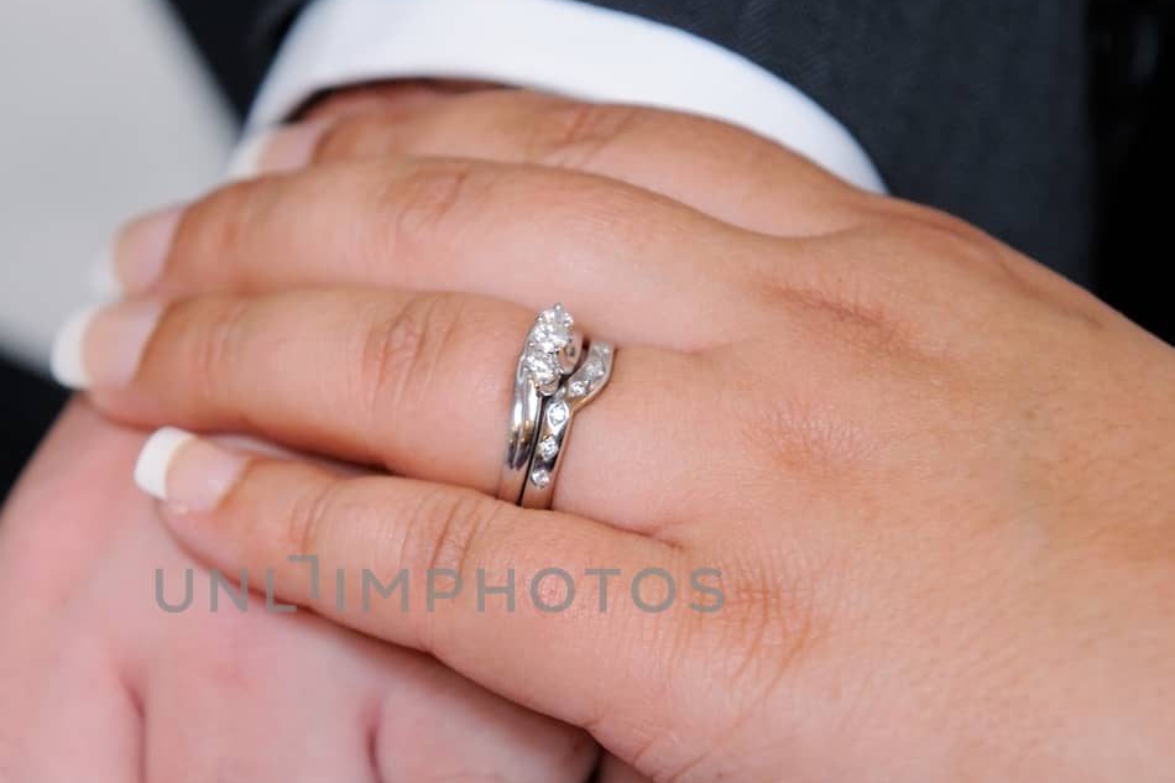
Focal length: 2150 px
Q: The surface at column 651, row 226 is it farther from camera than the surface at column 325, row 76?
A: no
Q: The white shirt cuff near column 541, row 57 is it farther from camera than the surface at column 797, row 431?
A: yes
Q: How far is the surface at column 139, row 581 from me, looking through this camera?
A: 24.8 cm
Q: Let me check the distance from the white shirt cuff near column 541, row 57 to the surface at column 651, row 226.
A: 4.0 cm
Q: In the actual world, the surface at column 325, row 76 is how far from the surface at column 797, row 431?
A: 8.8 cm
